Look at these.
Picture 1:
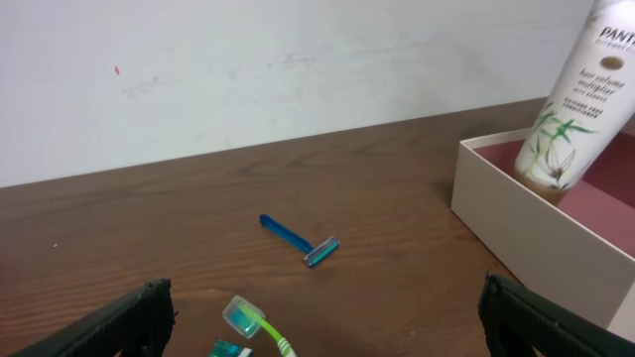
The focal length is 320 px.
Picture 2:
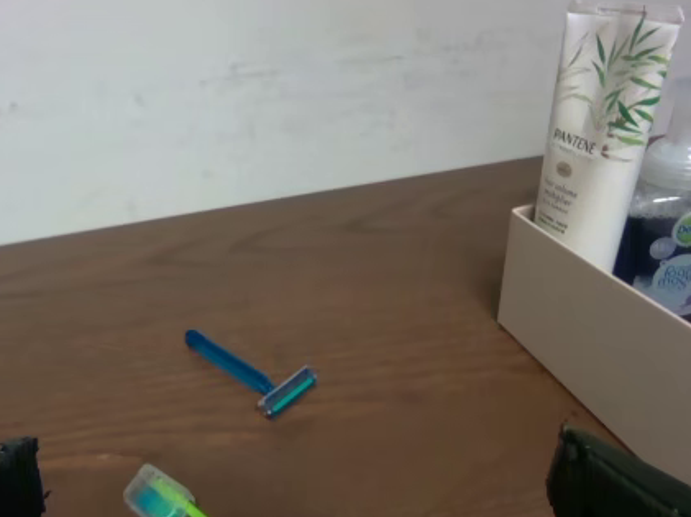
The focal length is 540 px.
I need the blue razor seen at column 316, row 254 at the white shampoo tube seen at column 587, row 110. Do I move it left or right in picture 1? Right
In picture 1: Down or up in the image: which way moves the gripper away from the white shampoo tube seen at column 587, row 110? Down
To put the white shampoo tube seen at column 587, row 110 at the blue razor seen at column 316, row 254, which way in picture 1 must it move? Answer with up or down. Down
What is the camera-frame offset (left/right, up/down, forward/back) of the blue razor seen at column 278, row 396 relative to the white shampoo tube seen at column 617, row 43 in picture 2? Left: 17.0 cm, down: 19.2 cm and forward: 7.4 cm
